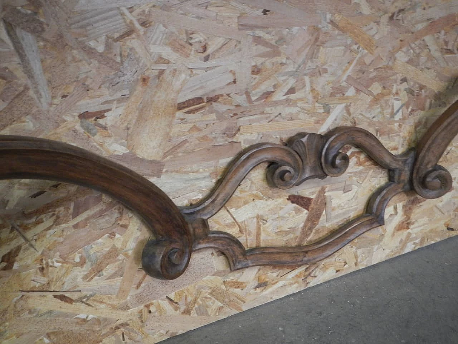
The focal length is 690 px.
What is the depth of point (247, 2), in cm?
76.8
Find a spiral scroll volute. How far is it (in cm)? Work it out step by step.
Position in the image: (166, 258)
Edge pixels: (141, 263), (190, 252)
Size in pixels = √((190 - 141)² + (263 - 252)²) = 50 px
Physical size ≈ 5.5 cm
Depth = focal length · physical size / size in pixels = 690 · 5.5 / 50 = 75.9 cm
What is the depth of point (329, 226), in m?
0.919
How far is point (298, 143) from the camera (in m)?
0.833
